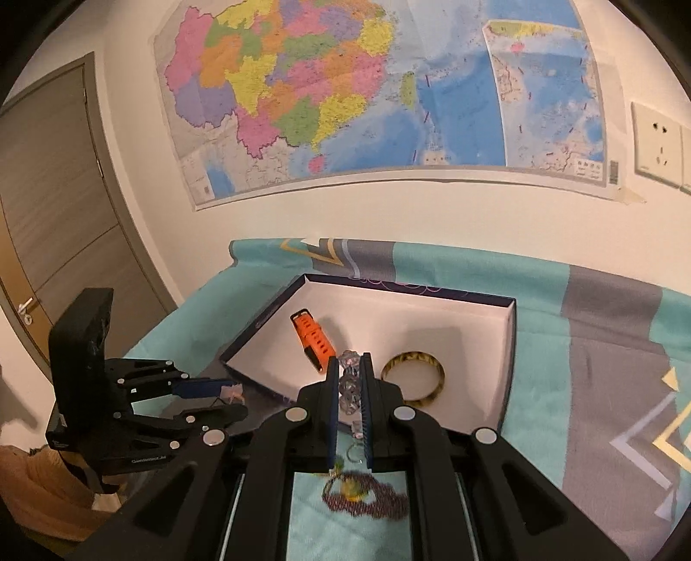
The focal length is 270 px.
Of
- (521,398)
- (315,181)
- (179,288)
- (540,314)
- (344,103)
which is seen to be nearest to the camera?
(521,398)

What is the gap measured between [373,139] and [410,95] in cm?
8.4

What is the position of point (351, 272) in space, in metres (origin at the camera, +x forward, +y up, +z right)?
(0.455, 0.046, 0.007)

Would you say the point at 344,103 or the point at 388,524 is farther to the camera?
the point at 344,103

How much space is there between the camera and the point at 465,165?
271mm

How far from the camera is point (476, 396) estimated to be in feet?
0.69

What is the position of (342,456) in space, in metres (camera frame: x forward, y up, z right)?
(0.198, -0.135, -0.004)

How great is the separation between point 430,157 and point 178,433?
0.38m

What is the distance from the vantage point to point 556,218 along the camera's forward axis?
0.777 feet

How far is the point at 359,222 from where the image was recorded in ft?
1.34

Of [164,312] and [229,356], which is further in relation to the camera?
[164,312]

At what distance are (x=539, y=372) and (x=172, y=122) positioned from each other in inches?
36.38

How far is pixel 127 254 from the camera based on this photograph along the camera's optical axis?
3.353 ft

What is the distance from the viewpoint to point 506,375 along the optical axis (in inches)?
7.89

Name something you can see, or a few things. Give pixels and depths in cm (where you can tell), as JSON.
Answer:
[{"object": "clear bead bracelet", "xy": [348, 388]}, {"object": "tray", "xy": [505, 379], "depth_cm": 20.2}]

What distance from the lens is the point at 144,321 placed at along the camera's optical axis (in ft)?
3.82

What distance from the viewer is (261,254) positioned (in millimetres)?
557

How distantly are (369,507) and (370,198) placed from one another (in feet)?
1.24
